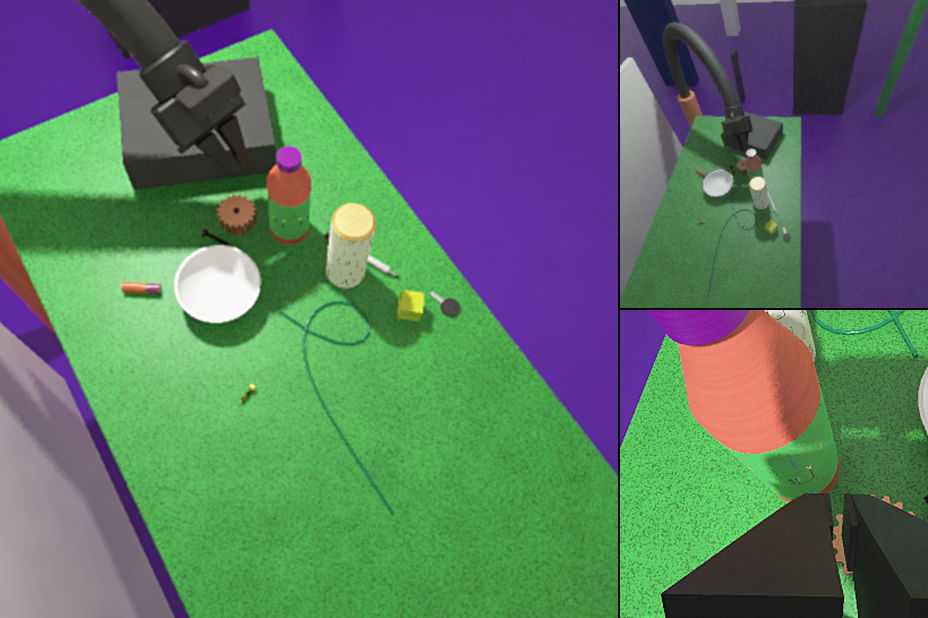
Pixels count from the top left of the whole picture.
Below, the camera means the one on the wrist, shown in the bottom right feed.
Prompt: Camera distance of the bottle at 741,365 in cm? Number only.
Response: 9.9

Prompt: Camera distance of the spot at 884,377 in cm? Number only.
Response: 23.5

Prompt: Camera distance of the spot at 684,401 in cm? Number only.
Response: 28.5

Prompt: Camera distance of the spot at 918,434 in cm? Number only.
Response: 21.1

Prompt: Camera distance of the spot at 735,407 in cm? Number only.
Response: 10.9

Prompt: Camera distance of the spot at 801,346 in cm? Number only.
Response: 11.8

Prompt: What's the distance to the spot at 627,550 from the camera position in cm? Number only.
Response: 24.7

